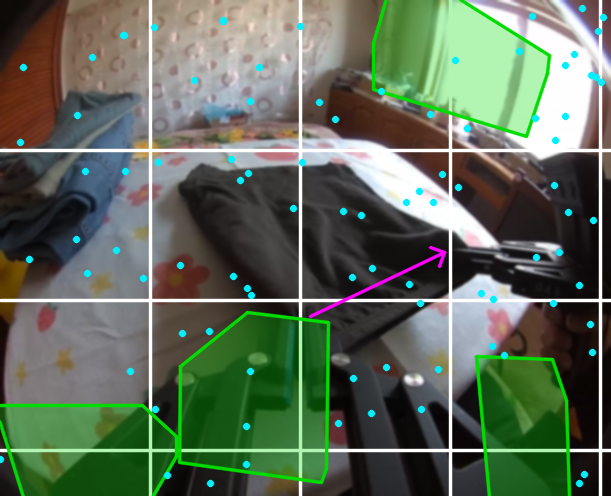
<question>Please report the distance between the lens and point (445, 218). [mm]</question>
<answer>313 mm</answer>
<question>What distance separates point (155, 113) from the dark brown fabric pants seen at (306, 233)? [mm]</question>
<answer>2128 mm</answer>
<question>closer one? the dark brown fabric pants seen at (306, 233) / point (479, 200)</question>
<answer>the dark brown fabric pants seen at (306, 233)</answer>
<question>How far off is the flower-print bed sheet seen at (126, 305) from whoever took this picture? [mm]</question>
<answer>160 mm</answer>
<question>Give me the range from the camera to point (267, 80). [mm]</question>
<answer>1658 mm</answer>
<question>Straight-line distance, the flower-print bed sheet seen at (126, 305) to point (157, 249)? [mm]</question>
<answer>69 mm</answer>
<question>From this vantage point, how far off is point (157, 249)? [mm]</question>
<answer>208 mm</answer>
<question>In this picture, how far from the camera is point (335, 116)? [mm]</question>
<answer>2002 mm</answer>
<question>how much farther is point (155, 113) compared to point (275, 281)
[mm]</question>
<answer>1301 mm</answer>
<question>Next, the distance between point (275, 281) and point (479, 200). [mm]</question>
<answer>1769 mm</answer>
